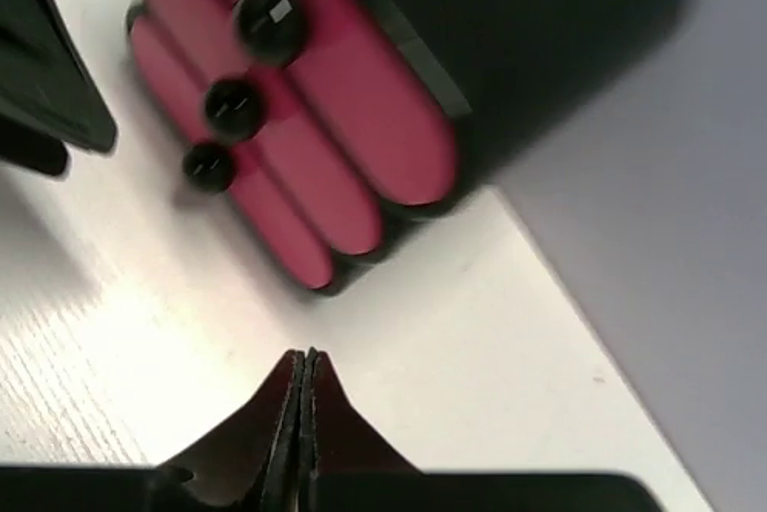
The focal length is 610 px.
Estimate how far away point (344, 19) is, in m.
0.22
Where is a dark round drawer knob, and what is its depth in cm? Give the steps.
Location: (271, 20)
Endpoints: (247, 50), (296, 1)
Size in the image = sqrt((296 - 247)**2 + (50 - 1)**2) = 69 px
Real size ~ 2.6 cm
Distance from the camera = focal length * real size / size in the image = 610 * 2.6 / 69 = 23.0 cm
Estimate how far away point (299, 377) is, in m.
0.12
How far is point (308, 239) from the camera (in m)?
0.33
